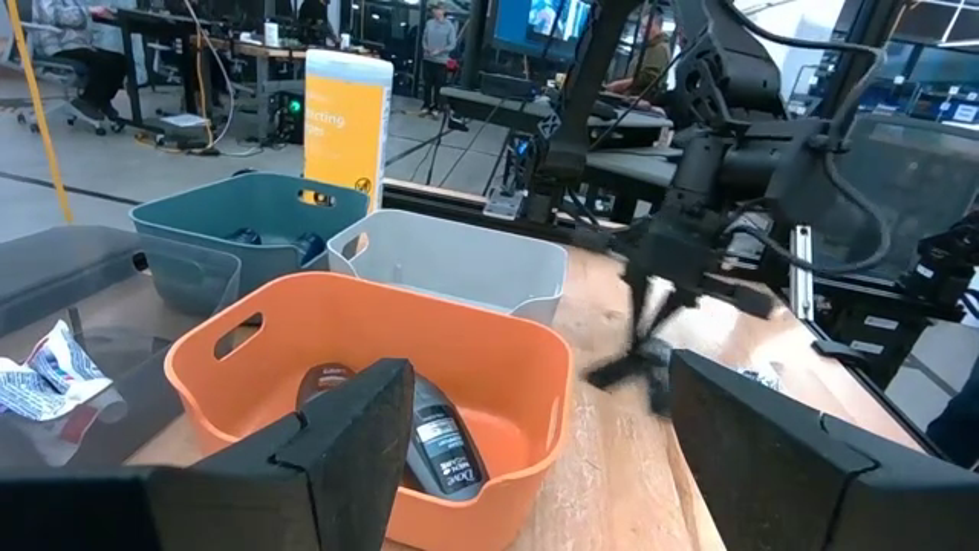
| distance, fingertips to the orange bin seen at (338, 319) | 0.274 meters |
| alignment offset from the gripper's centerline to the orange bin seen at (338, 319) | left 0.122 meters; down 0.092 meters |
